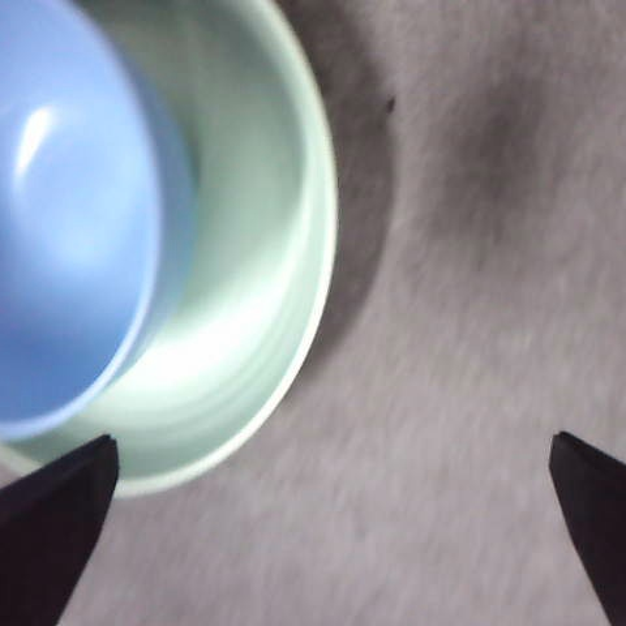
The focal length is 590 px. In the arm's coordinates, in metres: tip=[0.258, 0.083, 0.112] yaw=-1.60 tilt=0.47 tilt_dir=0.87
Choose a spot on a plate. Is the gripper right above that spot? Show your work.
Plate: at (260, 261)
Where the gripper would land: (426, 378)
Error right in the picture ≈ -0.060 m
Error up in the picture ≈ 0.039 m
Picture right, in the arm's axes = (cos(yaw), sin(yaw)) = (cos(-1.60), sin(-1.60)) = (-0.029, -1.000)
Picture up, in the arm's axes = (-sin(yaw), cos(yaw)) = (1.000, -0.029)
Move = error right × picture right + error up × picture up = -0.060 × (-0.029, -1.000) + 0.039 × (1.000, -0.029) = (0.041, 0.059) m
Goal = tip + move = (0.258, 0.083) + (0.041, 0.059) = (0.299, 0.142) m
Distance to move = √(0.041² + 0.059²) = 0.072 m
Lined up (within 0.02 m)? 0.072 ≥ 0.02, so no
